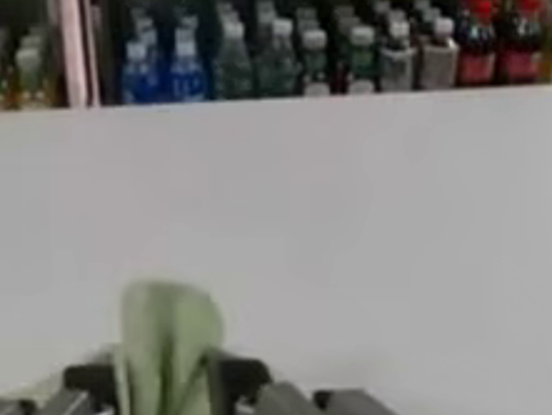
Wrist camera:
How long would a straight line from the point at (181, 18) to the point at (410, 111) be?
[A] 0.478 meters
[B] 0.224 meters
[C] 2.189 meters
[D] 1.023 meters
D
does the camera sit more than 3 meters from the point at (181, 18)
[A] Yes
[B] No
B
Can you tell how far the point at (410, 111) is from the camera?
[A] 0.569 meters
[B] 0.312 meters
A
What's the z-distance of the point at (176, 53) from the camera?
[A] 2.512 meters
[B] 1.396 meters
B
How far is the point at (285, 198) from me, looking through this camera?
[A] 0.462 meters
[B] 0.265 meters
A
The point at (483, 63) is how far from the camera?
[A] 2.587 meters
[B] 0.824 meters
[C] 0.465 meters
[D] 1.460 meters
D
